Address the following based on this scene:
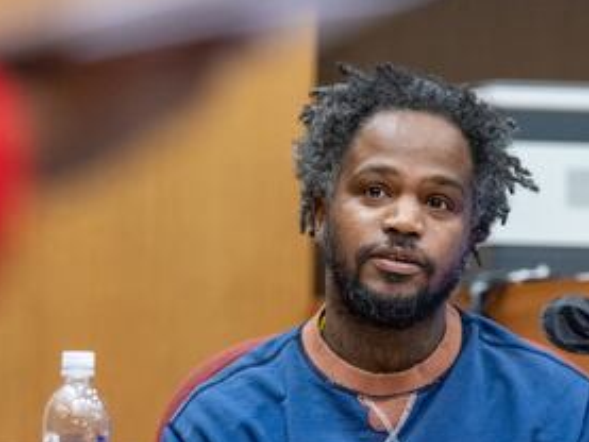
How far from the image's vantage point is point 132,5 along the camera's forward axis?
115 cm

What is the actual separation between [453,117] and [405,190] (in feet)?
0.42

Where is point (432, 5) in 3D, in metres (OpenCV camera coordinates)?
(0.34, -0.52, 11.30)

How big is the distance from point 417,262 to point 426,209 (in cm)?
8

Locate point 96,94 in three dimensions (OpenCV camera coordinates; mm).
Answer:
(-50, -32, 1181)

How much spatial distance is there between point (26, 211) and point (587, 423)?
156 inches

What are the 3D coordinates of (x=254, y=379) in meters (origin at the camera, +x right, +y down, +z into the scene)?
(-0.05, 0.18, 5.19)

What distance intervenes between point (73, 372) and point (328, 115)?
635mm

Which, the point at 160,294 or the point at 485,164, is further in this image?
the point at 160,294

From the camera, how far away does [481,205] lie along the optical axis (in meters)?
5.53

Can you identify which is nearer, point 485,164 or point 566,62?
point 485,164

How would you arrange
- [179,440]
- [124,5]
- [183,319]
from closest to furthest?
[124,5], [179,440], [183,319]

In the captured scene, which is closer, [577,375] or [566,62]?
[577,375]

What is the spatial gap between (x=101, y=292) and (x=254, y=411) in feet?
15.8

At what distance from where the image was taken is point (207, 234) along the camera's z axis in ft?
32.5

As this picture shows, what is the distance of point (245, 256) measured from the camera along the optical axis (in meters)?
9.92

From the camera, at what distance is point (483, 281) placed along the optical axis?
753 cm

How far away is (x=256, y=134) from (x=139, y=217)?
31cm

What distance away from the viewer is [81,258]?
9.89 meters

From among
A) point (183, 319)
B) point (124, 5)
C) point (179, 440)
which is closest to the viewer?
point (124, 5)

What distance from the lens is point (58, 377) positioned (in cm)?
969

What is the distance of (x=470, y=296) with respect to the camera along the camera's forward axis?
7563mm

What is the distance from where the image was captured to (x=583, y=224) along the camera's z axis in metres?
9.14
